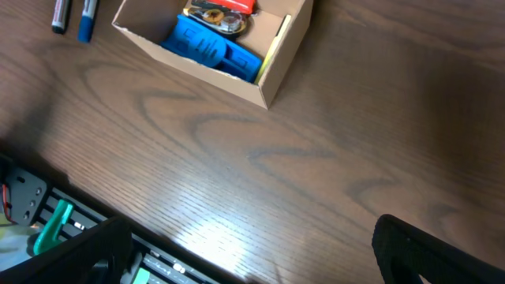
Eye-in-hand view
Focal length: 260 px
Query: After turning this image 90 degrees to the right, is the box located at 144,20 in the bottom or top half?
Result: top
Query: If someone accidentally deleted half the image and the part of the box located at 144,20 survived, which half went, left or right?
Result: right
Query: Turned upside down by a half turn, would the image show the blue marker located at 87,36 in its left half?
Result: no
